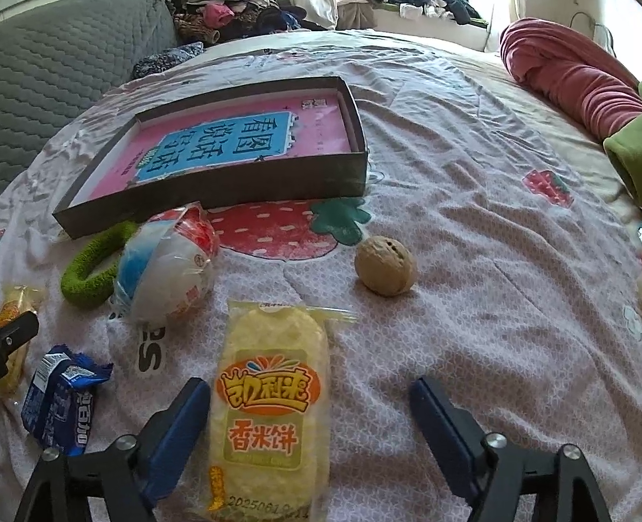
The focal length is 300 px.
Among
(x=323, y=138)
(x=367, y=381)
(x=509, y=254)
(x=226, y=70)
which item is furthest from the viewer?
(x=226, y=70)

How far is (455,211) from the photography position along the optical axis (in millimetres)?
192

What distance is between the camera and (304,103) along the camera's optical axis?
33.7 cm

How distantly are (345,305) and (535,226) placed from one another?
0.164 metres

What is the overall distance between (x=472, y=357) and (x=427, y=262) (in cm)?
6.3

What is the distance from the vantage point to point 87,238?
0.214 metres

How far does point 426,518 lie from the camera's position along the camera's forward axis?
74mm

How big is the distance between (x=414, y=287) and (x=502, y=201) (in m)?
0.126

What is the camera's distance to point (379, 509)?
0.257ft

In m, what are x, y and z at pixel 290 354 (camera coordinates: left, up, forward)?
(0.010, -0.032, 0.096)

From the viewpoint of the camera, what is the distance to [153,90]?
1.657 ft

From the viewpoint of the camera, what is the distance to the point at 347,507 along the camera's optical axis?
79 millimetres

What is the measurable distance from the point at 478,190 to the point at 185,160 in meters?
0.271

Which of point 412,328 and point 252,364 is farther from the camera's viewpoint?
point 412,328

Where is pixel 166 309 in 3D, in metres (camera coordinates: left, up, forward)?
(0.071, -0.020, 0.120)

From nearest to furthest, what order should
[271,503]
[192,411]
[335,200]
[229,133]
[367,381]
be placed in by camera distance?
1. [271,503]
2. [192,411]
3. [367,381]
4. [335,200]
5. [229,133]

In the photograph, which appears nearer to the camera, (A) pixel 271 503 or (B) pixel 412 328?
(A) pixel 271 503

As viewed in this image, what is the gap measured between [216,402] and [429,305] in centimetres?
10.8

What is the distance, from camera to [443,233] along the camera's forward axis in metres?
0.177

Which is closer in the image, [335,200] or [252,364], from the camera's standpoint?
[252,364]

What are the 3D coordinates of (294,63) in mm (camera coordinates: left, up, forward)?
(48, 395, 486)

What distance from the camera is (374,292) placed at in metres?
0.148

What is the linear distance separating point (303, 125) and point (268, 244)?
0.573 feet
